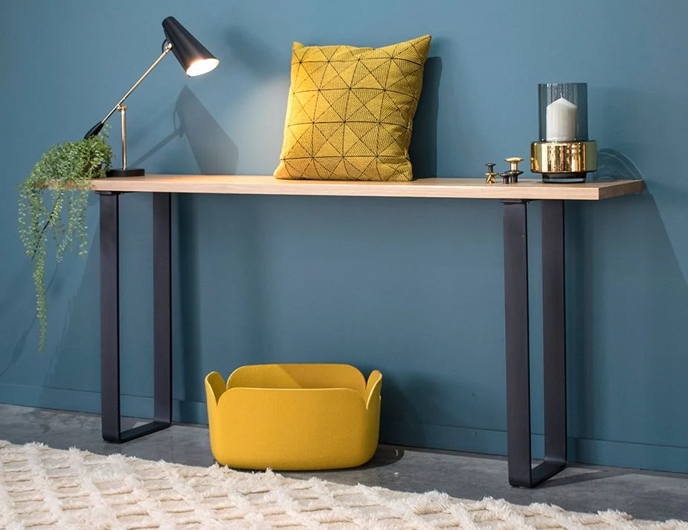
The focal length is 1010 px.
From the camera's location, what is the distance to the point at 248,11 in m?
3.13

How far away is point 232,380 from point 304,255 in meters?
0.45

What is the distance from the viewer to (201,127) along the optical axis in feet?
10.6

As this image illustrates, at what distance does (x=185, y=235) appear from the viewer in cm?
331

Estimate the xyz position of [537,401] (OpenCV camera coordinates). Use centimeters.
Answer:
(55, 39, 290)

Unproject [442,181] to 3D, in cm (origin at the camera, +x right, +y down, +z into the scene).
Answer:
(27, -23, 273)

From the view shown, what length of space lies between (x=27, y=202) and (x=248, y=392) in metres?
1.25

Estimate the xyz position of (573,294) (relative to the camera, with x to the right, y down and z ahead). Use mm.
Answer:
(642, 83, 2820)

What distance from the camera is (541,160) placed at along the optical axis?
8.48ft

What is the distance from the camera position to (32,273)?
11.7ft

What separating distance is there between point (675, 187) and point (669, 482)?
30.6 inches

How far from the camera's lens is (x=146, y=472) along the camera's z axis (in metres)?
2.77

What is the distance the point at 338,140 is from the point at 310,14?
0.49m

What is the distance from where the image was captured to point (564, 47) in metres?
2.74

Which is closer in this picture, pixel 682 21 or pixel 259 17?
pixel 682 21

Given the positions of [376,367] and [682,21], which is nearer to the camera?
[682,21]

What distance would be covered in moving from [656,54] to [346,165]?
2.86 feet

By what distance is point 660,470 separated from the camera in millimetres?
2768

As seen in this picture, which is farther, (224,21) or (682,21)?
(224,21)

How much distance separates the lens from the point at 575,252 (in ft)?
9.20

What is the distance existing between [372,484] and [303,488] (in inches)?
7.4
